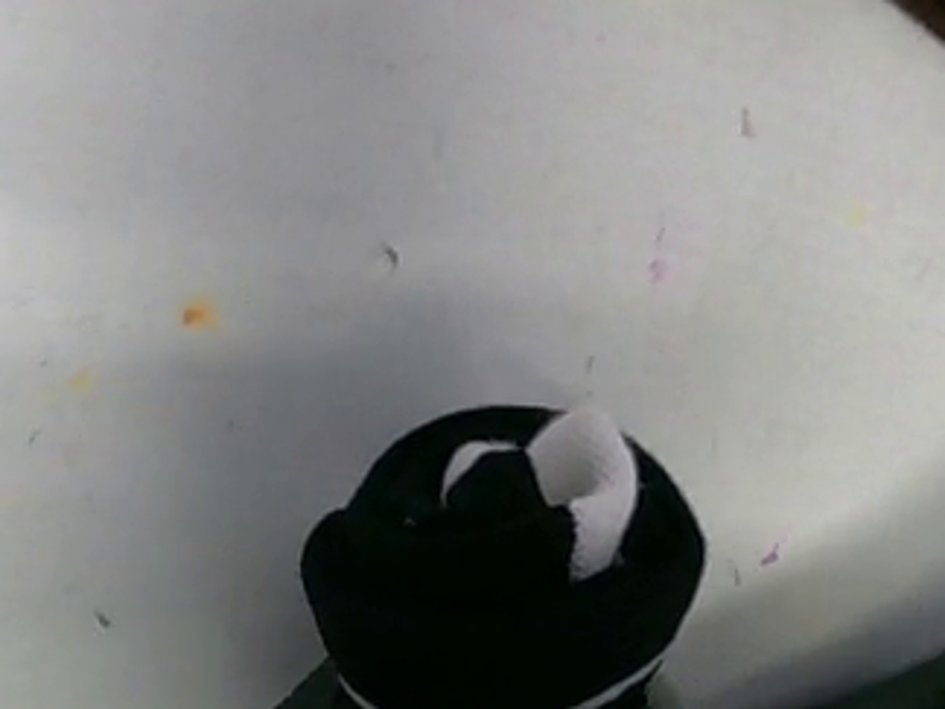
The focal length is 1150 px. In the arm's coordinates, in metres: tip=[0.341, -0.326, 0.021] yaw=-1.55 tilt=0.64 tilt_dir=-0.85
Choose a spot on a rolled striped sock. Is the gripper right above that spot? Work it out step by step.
Rolled striped sock: at (506, 666)
Spot straight below the gripper: (462, 622)
Gap right in the picture ≈ -0.014 m (as if seen from straight overhead; perspective puts the point's pixel right of the landing spot)
Gap up in the picture ≈ 0.024 m (as if seen from straight overhead; perspective puts the point's pixel below the landing spot)
Picture right, in the arm's axes = (cos(yaw), sin(yaw)) = (cos(-1.55), sin(-1.55)) = (0.021, -1.000)
Picture up, in the arm's axes = (-sin(yaw), cos(yaw)) = (1.000, 0.021)
Move = gap right × picture right + gap up × picture up = -0.014 × (0.021, -1.000) + 0.024 × (1.000, 0.021) = (0.024, 0.015) m
New position = tip + move = (0.341, -0.326) + (0.024, 0.015) = (0.365, -0.311) m
Distance to move = √(0.024² + 0.015²) = 0.028 m
Lined up (within 0.02 m)? 0.028 ≥ 0.02, so no
